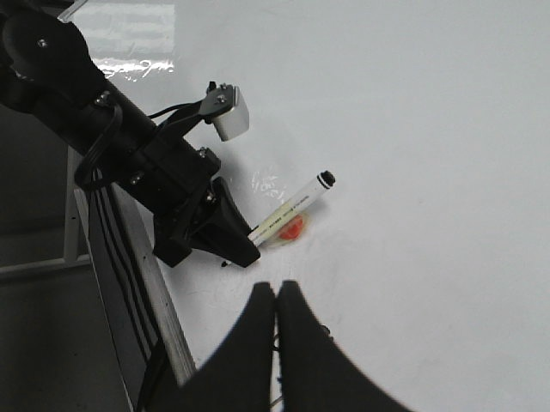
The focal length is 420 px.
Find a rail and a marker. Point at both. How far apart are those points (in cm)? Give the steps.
Rail: pixel (164, 326), depth: about 39.3 cm
Marker: pixel (288, 215), depth: about 37.9 cm
Offset in the image plane: about 15.5 cm
Depth offset = 39.3 - 37.9 = 1.4 cm
Distance = sqrt(offset in the image plane^2 + depth offset^2) = sqrt(15.5^2 + 1.4^2) = 15.6 cm
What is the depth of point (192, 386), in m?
0.068
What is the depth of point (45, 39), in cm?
28.1
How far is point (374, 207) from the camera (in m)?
0.364
